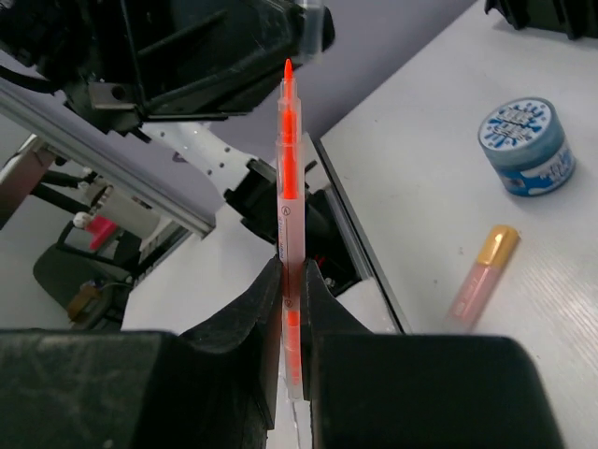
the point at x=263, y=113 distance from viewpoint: 27.5 inches
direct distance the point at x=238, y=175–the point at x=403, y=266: 8.6 inches
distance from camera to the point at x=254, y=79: 5.7 inches
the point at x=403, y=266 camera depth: 16.2 inches
